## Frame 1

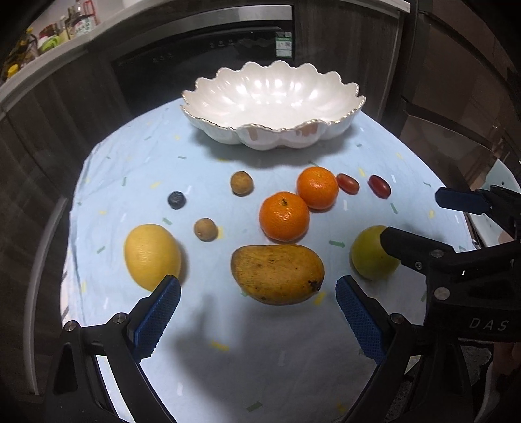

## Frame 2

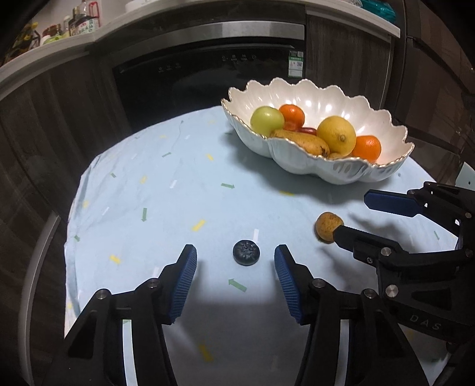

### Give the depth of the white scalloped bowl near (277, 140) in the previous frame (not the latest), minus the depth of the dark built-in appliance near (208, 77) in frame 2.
-22.1cm.

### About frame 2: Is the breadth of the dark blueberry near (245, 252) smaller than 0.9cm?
Nope.

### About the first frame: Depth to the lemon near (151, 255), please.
14.1cm.

